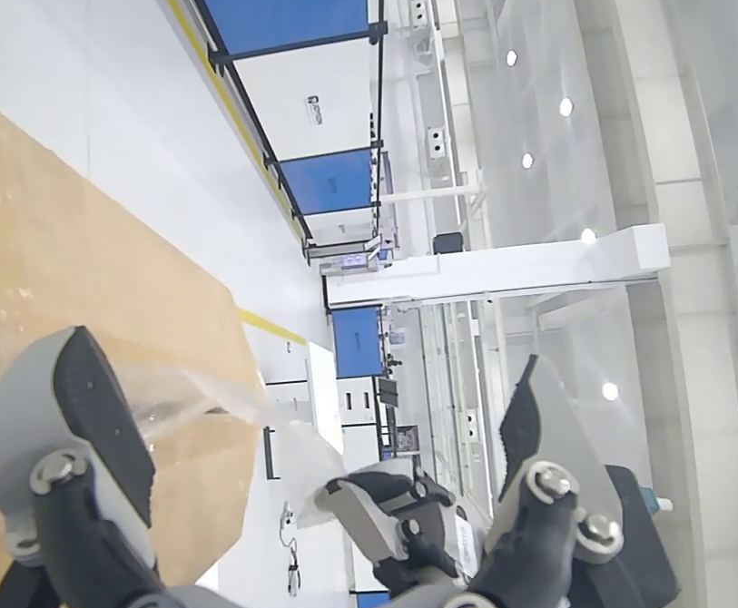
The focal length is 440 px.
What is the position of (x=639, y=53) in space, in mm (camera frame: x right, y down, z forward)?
(3004, -2804, 5210)

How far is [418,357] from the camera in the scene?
755.8 centimetres

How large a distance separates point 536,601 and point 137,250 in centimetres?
25.4

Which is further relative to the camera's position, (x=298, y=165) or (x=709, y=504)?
(x=709, y=504)

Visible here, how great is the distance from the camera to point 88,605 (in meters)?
0.055

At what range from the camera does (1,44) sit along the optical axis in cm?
103.9

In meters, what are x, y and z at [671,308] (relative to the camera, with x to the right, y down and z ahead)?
(3.405, 0.055, 5.228)

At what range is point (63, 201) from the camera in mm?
182

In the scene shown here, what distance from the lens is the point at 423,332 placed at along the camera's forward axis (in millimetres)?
7533

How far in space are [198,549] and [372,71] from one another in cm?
332.5

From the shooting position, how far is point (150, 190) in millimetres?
1807

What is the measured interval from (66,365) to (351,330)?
6.716m

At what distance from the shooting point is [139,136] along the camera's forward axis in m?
1.750

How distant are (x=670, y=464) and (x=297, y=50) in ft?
19.915

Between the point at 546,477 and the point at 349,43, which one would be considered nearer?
the point at 546,477

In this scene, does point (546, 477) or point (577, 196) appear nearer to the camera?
point (546, 477)

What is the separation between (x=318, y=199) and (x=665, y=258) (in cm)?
397.2

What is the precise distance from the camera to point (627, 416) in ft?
19.021

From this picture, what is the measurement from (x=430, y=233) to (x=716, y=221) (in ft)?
10.954

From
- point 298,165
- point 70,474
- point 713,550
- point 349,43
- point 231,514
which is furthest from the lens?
point 713,550

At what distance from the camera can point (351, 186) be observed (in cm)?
466.1

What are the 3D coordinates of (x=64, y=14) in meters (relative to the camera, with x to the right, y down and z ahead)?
(-0.986, -0.954, 1.319)

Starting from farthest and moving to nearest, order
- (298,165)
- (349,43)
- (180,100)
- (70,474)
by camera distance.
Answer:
(298,165)
(349,43)
(180,100)
(70,474)
